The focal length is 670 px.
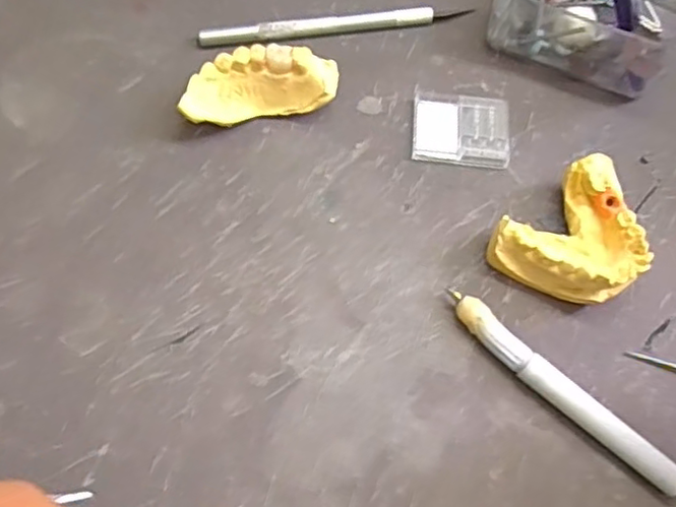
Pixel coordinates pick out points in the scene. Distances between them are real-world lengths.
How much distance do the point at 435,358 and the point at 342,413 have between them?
0.045m

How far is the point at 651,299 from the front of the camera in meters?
0.291

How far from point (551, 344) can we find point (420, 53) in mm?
154

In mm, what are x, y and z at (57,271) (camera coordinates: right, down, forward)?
(-116, 8, 276)

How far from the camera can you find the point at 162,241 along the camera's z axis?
285 mm

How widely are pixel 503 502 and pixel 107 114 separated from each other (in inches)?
9.28

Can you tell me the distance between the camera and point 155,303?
275mm

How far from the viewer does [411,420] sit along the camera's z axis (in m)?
0.265

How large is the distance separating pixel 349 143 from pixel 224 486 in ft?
0.513

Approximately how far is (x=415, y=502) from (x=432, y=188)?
0.134 m

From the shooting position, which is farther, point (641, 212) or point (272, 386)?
point (641, 212)

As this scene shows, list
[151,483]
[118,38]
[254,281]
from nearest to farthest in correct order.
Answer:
[151,483] < [254,281] < [118,38]

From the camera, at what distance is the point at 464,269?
0.949ft

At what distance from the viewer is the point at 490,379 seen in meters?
0.273

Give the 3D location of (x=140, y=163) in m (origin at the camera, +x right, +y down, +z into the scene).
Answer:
(-0.088, -0.040, 0.297)

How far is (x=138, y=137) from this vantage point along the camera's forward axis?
0.301 m

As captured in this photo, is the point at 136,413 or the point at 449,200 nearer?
the point at 136,413

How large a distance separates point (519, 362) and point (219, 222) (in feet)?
0.454

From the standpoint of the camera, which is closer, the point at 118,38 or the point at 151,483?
the point at 151,483

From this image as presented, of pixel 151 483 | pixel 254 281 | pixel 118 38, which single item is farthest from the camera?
pixel 118 38

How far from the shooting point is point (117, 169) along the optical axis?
294mm

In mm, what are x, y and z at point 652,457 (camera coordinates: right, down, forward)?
(120, 78, 257)

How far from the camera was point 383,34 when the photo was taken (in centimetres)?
33.1
